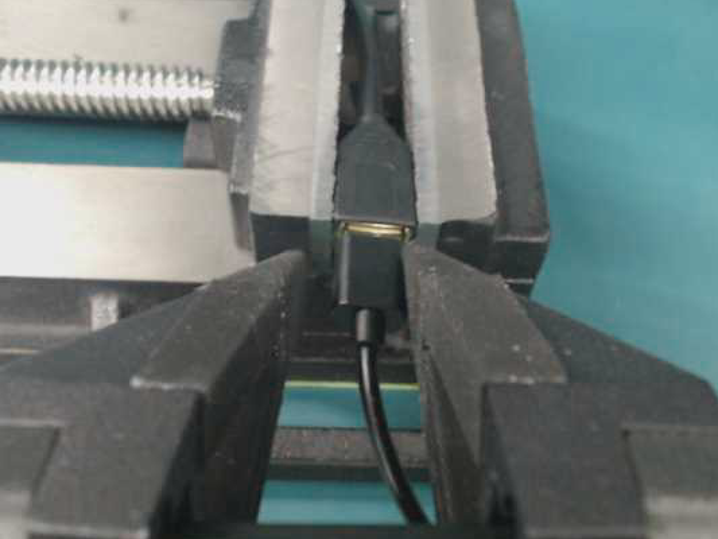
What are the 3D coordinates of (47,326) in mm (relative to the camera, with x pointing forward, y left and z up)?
(213, 76, -14)

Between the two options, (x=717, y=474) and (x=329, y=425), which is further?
(x=329, y=425)

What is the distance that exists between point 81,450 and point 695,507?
51 mm

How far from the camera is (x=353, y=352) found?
0.704 feet

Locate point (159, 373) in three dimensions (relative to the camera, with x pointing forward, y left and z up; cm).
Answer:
(8.9, 2.0, -1.1)

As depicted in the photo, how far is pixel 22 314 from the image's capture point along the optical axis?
21.0cm

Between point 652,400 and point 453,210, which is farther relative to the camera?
point 453,210

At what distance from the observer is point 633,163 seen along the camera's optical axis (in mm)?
270

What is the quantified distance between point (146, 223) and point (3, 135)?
0.247ft

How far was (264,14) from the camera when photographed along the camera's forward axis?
0.217 meters

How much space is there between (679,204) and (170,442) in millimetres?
217

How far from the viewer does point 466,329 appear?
4.12 inches

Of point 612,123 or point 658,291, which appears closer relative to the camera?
point 658,291

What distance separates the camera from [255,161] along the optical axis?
0.186 metres

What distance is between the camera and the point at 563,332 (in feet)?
0.339

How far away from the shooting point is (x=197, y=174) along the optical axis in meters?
0.217

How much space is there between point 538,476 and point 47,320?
164 mm

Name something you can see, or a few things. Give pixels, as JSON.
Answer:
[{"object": "USB cable", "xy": [369, 268]}]
